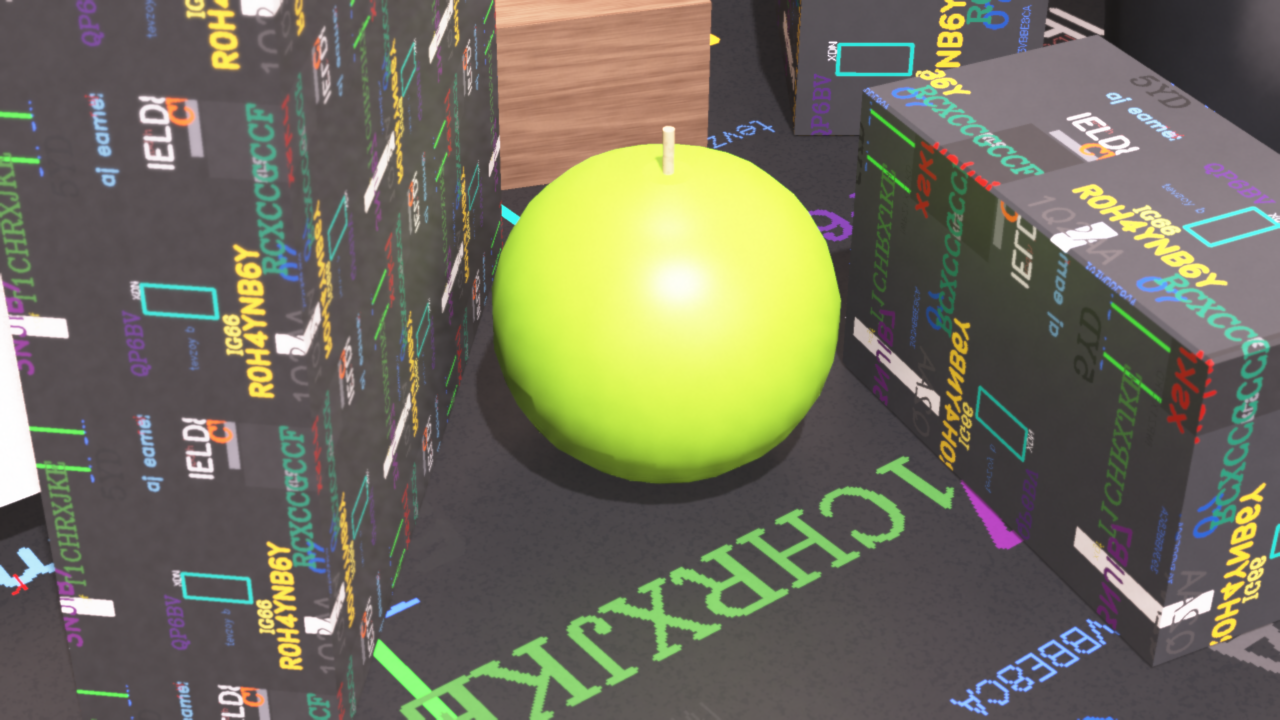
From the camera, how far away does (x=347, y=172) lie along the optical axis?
384 millimetres

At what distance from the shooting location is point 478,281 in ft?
1.744

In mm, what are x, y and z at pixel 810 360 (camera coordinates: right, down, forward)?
(36, 0, 458)

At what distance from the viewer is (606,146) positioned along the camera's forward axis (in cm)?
59.5

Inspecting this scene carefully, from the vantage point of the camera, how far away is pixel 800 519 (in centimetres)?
47.5

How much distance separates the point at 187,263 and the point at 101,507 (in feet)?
0.186

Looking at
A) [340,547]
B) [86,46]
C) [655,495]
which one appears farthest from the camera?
[655,495]

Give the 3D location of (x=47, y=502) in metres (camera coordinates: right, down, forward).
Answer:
(-0.105, 0.025, 0.387)

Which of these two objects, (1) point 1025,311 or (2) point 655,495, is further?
(2) point 655,495

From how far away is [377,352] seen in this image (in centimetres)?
42.0

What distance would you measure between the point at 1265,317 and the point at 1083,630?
0.079 metres

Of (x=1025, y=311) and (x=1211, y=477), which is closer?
(x=1211, y=477)

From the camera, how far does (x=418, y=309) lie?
458mm

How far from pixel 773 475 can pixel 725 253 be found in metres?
0.066

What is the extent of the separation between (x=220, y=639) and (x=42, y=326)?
0.071 meters

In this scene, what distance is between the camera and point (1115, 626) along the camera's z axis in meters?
0.445

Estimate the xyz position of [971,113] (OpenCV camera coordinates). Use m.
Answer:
(0.072, -0.054, 0.473)

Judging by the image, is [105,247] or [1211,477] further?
[1211,477]

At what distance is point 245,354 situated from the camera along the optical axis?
36.4 centimetres

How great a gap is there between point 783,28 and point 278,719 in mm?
318

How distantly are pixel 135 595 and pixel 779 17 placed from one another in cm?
34.0

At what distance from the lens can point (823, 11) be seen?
0.598 meters

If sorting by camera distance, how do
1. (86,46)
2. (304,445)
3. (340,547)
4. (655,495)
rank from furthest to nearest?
(655,495), (340,547), (304,445), (86,46)
